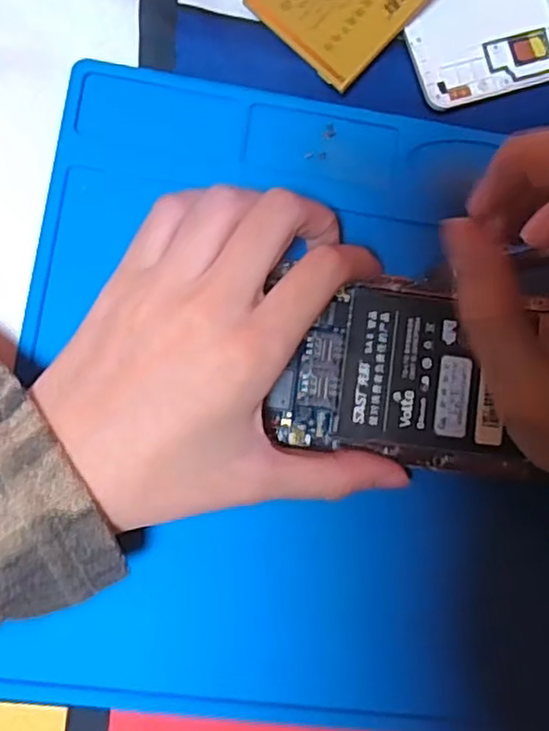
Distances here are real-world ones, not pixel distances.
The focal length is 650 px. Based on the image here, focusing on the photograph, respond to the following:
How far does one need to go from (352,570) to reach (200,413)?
0.305 ft

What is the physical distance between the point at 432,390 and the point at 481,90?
4.73 inches

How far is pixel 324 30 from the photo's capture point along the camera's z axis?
23.9 centimetres

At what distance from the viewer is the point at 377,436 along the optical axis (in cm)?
24.1

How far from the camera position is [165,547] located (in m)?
0.241

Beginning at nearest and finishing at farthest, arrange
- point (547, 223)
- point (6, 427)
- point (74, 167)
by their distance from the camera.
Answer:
point (547, 223) < point (6, 427) < point (74, 167)

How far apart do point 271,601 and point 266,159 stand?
167 mm

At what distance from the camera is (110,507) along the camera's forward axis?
20.4 cm

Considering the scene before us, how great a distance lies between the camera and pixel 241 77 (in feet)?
0.802

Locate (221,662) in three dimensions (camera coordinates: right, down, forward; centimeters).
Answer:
(-1.9, 10.7, 24.5)

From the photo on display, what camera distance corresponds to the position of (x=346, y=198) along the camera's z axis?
24.9 cm

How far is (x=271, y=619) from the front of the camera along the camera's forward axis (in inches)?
9.71

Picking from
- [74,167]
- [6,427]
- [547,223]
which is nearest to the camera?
[547,223]

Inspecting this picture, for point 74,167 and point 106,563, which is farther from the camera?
point 74,167

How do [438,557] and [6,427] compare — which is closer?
[6,427]

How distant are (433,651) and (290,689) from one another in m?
0.056

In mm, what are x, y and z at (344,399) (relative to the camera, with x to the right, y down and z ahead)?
(27, 12, 242)

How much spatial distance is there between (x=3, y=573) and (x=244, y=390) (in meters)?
0.086

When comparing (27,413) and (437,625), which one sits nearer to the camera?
(27,413)

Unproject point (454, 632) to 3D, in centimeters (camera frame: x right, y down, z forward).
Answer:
(6.9, 10.2, 25.4)

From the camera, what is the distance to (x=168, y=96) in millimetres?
243

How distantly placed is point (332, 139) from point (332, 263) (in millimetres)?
71

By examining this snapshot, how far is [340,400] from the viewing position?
242mm
